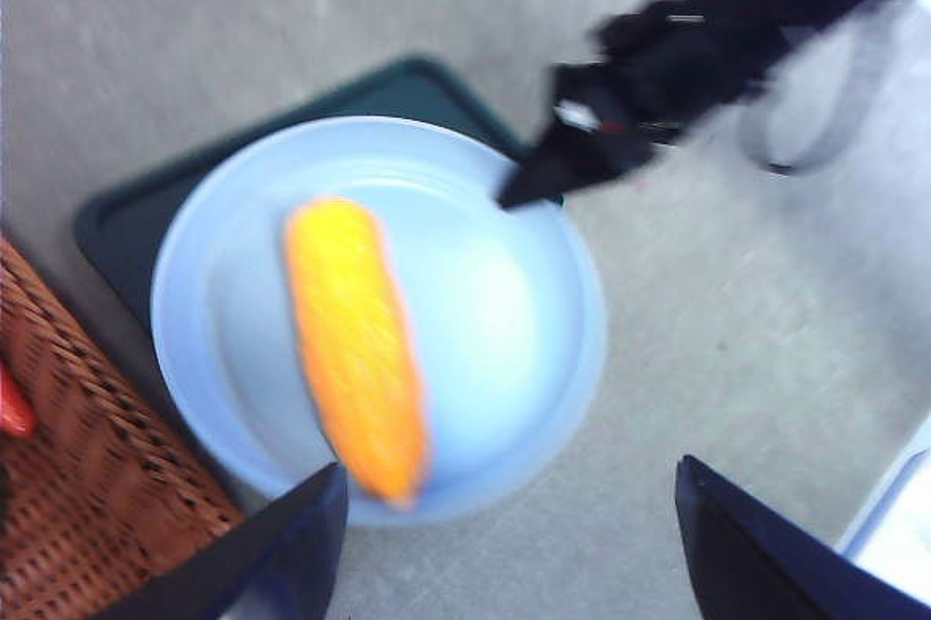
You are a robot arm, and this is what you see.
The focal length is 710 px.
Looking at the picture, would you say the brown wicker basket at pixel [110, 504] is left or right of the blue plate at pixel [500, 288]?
left
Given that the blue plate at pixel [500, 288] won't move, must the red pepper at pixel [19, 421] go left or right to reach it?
right
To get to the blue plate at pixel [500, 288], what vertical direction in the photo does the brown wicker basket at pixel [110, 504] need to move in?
up
